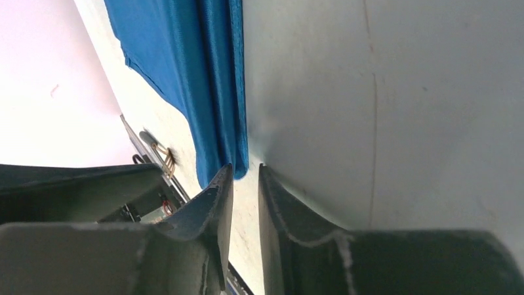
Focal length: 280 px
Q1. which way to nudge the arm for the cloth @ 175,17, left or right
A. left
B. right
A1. A

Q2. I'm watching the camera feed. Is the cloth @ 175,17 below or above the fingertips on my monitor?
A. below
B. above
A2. B

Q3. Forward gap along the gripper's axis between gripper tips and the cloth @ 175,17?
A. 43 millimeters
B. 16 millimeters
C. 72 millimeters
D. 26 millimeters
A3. D

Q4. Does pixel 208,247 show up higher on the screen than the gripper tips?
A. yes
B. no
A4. B

